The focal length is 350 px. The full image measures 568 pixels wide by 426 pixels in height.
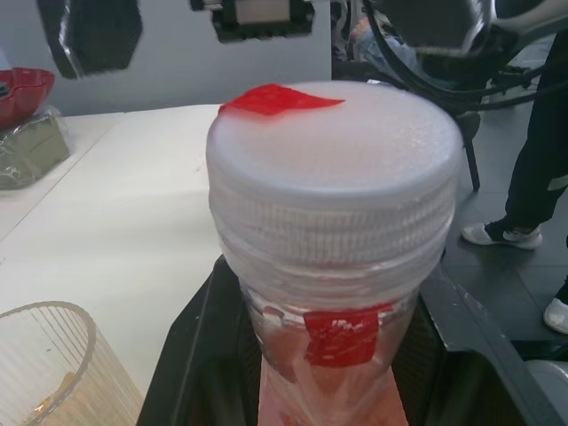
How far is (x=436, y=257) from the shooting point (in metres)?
0.059

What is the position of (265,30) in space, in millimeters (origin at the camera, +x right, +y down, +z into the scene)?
(-7, -68, 129)

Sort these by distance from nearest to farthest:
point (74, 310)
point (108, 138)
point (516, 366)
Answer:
point (516, 366) → point (74, 310) → point (108, 138)

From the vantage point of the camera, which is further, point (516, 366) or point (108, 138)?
point (108, 138)

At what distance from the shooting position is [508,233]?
51.10 inches

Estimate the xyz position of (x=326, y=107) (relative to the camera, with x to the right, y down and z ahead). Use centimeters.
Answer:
(0.7, -1.8, 6.1)

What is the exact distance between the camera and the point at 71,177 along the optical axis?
0.462 metres

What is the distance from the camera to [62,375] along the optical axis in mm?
176

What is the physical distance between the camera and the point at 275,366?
6.7cm

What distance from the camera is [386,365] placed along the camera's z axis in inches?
2.59

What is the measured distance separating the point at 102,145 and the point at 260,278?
0.570 m

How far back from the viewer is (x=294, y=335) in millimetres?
58

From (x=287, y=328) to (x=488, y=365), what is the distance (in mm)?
32

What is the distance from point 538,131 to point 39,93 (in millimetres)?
1126

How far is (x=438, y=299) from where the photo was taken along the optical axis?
0.200 feet

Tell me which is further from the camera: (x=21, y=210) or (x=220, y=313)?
(x=21, y=210)

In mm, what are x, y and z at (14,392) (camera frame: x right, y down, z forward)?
(-127, 85, 163)

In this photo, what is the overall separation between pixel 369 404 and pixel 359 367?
0.63 inches

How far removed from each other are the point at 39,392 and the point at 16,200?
341 millimetres

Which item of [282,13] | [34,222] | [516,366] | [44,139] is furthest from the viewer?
[44,139]

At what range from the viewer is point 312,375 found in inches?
2.45

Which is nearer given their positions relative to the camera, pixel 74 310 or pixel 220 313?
pixel 220 313

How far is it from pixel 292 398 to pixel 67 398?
101mm
